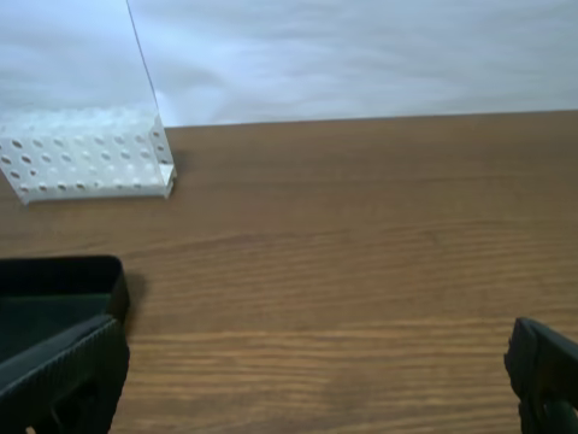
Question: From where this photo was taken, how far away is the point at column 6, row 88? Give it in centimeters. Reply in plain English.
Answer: Depth: 60.1 centimeters.

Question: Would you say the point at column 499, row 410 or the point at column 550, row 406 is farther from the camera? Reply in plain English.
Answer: Farther: the point at column 499, row 410

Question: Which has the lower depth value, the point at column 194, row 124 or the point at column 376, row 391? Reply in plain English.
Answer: The point at column 376, row 391 is the nearer one.

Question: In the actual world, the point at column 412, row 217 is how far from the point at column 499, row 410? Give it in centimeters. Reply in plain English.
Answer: 21.6 centimeters

